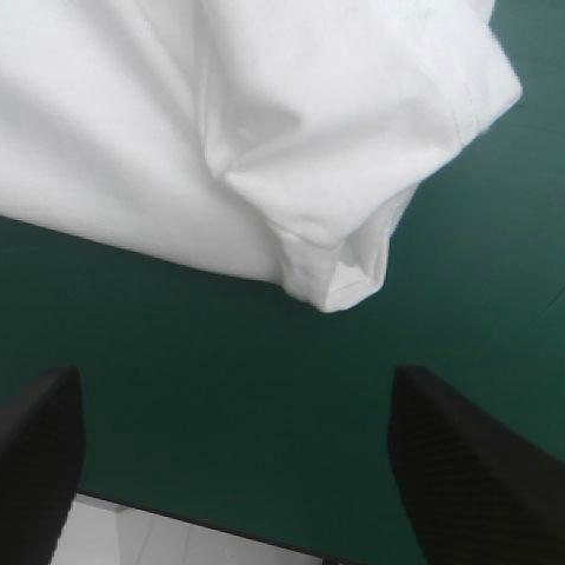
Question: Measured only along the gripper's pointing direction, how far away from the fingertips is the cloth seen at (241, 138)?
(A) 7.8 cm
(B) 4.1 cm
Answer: B

